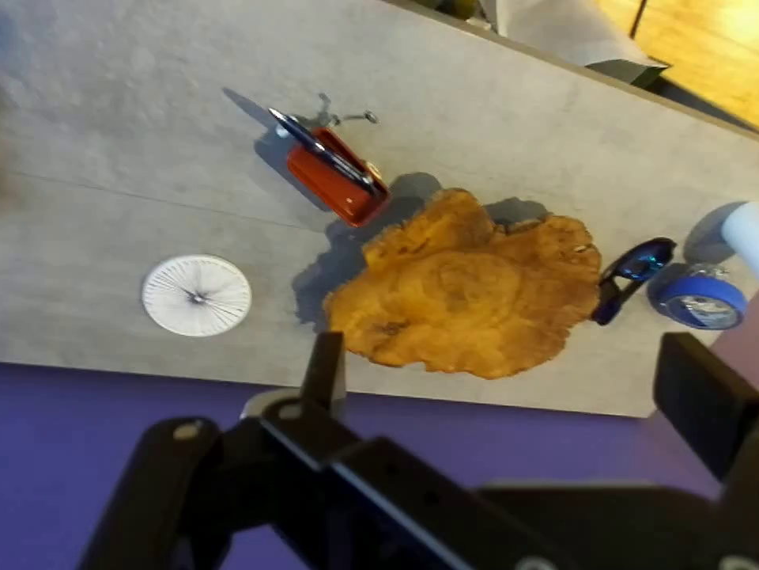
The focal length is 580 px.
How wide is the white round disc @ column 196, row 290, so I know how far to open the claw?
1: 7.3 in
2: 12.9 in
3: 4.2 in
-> 3: 4.2 in
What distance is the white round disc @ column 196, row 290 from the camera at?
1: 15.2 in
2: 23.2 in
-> 2: 23.2 in
